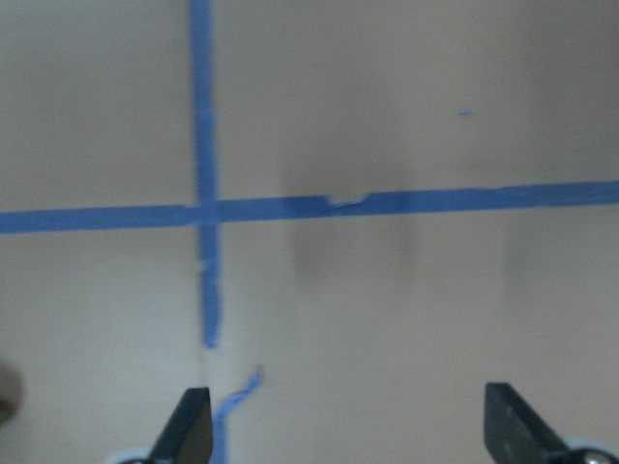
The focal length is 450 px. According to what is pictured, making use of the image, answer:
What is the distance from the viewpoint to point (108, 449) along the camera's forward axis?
218 mm

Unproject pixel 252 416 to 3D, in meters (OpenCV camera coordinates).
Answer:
(-0.028, 0.087, 0.213)

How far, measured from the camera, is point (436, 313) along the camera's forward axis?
20.4cm

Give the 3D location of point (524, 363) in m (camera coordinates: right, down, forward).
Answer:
(0.098, 0.060, 0.206)

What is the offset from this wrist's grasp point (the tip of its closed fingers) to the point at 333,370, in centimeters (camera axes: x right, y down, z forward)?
(-0.2, 0.6, 4.8)

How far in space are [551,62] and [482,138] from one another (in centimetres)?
4.2

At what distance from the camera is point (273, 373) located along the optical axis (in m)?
0.210

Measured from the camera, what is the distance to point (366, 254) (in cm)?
20.1

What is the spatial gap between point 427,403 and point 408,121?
0.130 meters

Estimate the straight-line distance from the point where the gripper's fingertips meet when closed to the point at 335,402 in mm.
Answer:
55

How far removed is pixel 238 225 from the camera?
0.661 feet

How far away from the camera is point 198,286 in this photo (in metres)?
0.205

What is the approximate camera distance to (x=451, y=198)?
0.646 feet

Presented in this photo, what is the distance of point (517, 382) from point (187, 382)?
0.154 meters

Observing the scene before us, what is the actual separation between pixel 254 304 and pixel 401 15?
140mm

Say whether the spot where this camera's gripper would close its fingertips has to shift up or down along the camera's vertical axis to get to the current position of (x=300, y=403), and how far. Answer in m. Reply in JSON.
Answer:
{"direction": "down", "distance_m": 0.022}

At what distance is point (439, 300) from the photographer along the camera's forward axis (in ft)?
0.666

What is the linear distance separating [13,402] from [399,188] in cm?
21.1

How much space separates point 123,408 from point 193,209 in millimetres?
103

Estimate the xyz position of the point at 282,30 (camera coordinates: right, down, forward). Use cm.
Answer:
(-1.2, -8.6, 18.9)

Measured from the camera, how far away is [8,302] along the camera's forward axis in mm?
210

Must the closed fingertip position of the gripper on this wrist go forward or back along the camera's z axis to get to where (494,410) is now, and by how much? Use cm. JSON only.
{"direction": "back", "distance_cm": 2.3}
